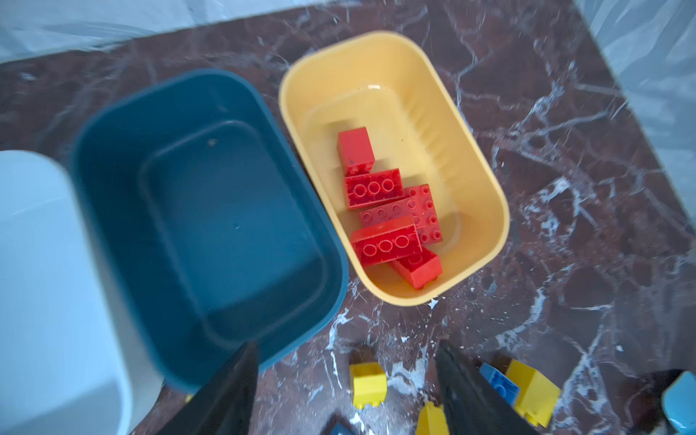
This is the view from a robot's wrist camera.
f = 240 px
[request] Exercise: find the lateral displacement from the fingertips to the blue brick at pixel (501, 381). Use a full sentence.
[reply] The side-to-side move that centers the gripper on the blue brick at pixel (501, 381) is 0.165 meters right.
[request] How much more forward travel do the fingers need to be level with the blue brick at pixel (501, 381)? Use a full sentence.
[reply] The fingertips would come level with the blue brick at pixel (501, 381) after a forward move of 0.093 meters.
